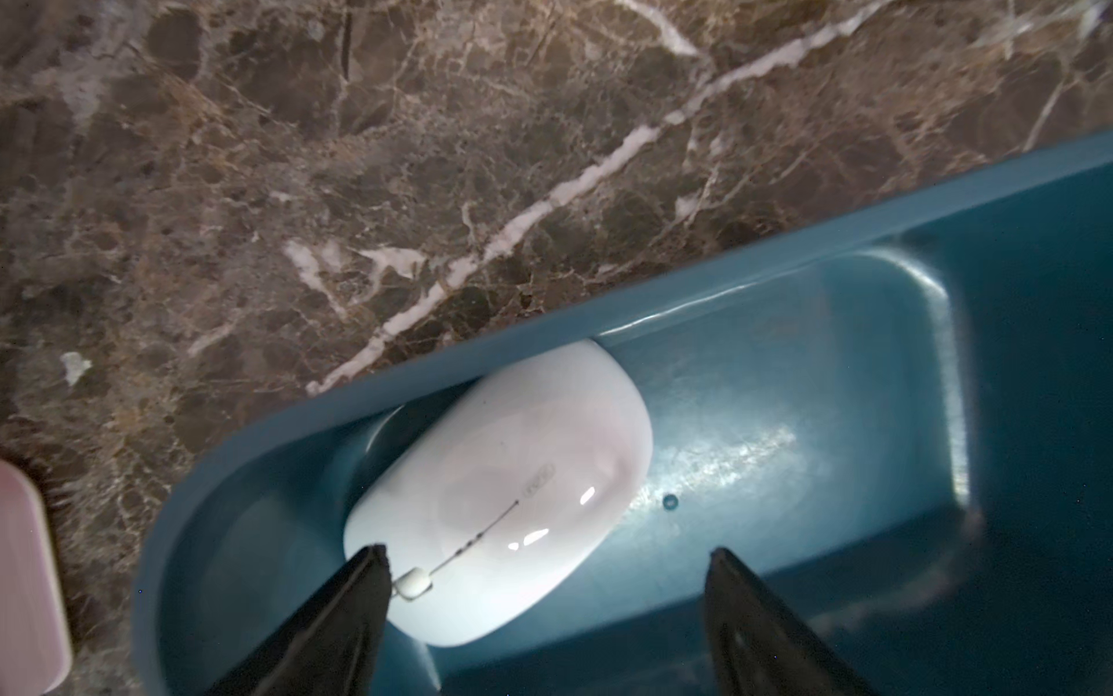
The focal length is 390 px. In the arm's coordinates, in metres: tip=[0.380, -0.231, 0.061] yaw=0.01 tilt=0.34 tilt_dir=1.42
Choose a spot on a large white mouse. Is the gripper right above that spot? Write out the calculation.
Large white mouse: pixel (519, 479)
Spot straight below the gripper: (542, 535)
Gap right in the picture: about -0.006 m
Gap up in the picture: about 0.015 m
Picture right, in the arm's axes = (cos(yaw), sin(yaw)) = (cos(0.01), sin(0.01)) = (1.000, 0.010)
Picture up, in the arm's axes = (-sin(yaw), cos(yaw)) = (-0.010, 1.000)
Move = gap right * picture right + gap up * picture up = -0.006 * (1.000, 0.010) + 0.015 * (-0.010, 1.000) = (-0.006, 0.015) m
New position = tip + move = (0.380, -0.231) + (-0.006, 0.015) = (0.374, -0.216) m
Length of the move = sqrt((-0.006)^2 + 0.015^2) = 0.016 m
Lined up (within 0.02 m)? 0.016 < 0.02, so yes
